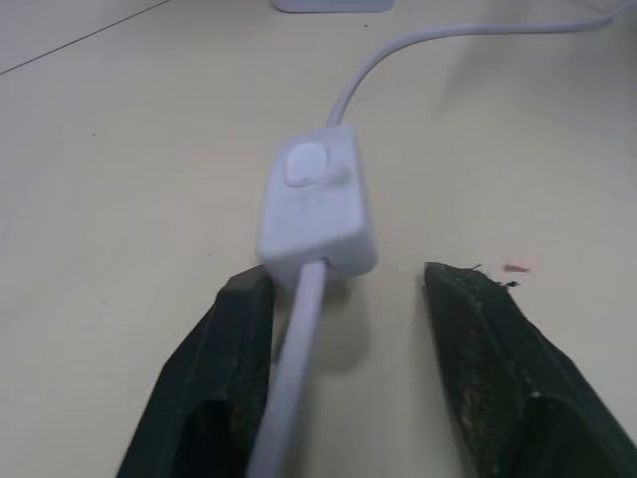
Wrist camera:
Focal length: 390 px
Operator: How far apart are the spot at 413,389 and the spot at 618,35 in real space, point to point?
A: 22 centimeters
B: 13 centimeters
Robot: A
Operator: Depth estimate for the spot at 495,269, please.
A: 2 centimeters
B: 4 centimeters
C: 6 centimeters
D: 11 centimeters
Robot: D
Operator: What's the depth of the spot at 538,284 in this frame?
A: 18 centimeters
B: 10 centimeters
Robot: B
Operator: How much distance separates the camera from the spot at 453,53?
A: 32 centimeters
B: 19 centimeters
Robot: B
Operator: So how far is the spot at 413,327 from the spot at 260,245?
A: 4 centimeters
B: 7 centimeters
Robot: A
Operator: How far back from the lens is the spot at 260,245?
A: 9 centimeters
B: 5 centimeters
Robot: A
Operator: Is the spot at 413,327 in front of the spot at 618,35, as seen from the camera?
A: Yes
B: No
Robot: A
